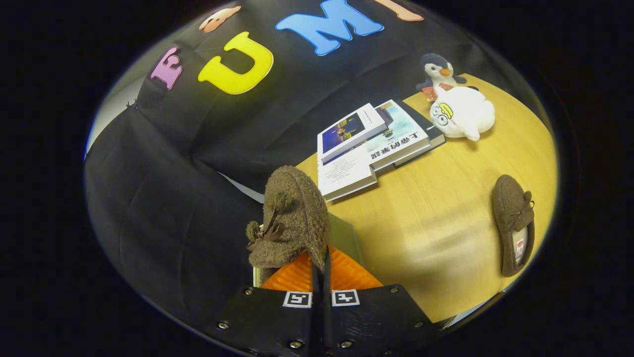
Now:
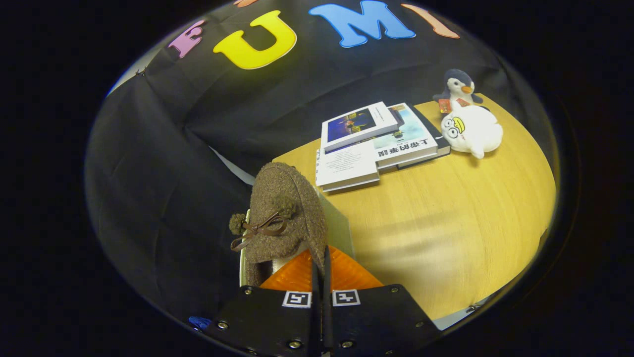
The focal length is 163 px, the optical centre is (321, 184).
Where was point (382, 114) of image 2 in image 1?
[370, 116]
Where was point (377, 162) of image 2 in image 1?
[371, 165]
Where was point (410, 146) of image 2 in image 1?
[400, 142]
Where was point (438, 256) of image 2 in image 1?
[448, 251]
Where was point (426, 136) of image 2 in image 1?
[415, 129]
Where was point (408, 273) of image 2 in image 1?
[420, 273]
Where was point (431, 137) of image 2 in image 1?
[420, 129]
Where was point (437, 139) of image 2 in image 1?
[428, 129]
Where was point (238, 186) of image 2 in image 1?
[252, 206]
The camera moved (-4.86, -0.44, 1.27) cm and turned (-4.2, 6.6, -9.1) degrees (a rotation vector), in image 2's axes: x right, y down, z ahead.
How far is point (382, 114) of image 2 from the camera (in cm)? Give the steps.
Match in image 1: (370, 116)
Lens distortion: too large to triangulate
Estimated depth ≈ 41.9 cm
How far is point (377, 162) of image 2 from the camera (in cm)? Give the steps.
Match in image 1: (371, 165)
Lens distortion: small
Corrected for the turn = (371, 165) rotated by (4.2, -6.6, 9.1) degrees = (355, 160)
Disparity in x = 355 - 377 = -22 px
Pixels from centre = 355 - 321 = 34 px
Depth = (focal length * move right - pixels from centre * move ahead) / disparity = (163 * (-4.86) - 34 * 1.27) / (-22) = (-792.18 - 43.18) / (-22) = -835.36 / (-22) = 38.0 cm
